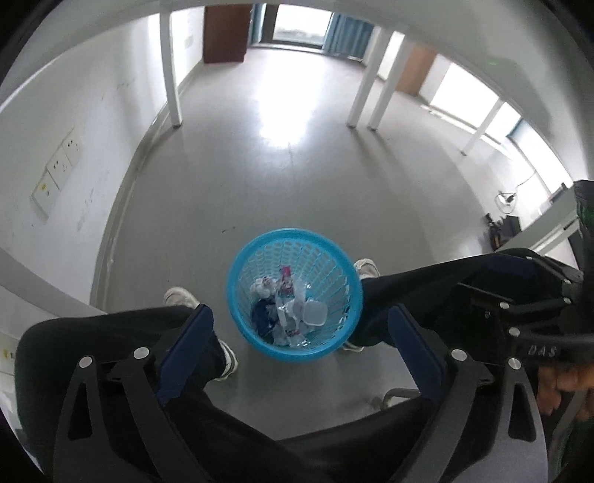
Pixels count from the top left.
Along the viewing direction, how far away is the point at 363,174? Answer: ~101.0 centimeters
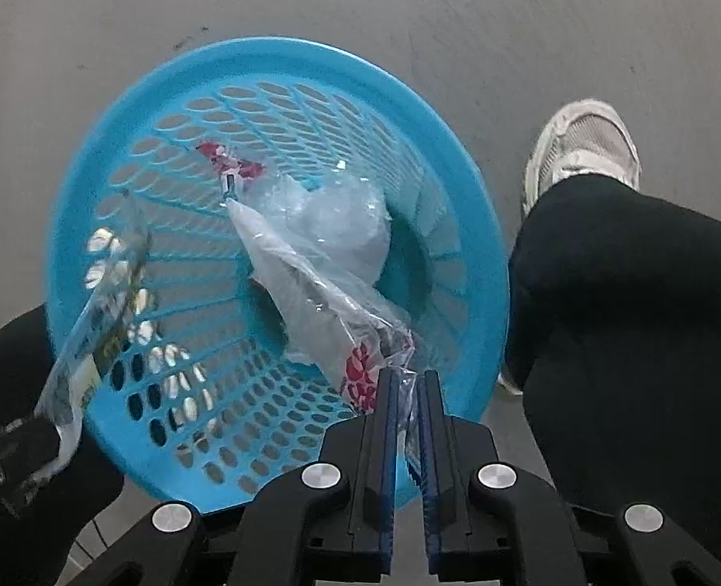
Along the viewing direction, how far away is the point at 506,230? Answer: ~44.1 centimeters
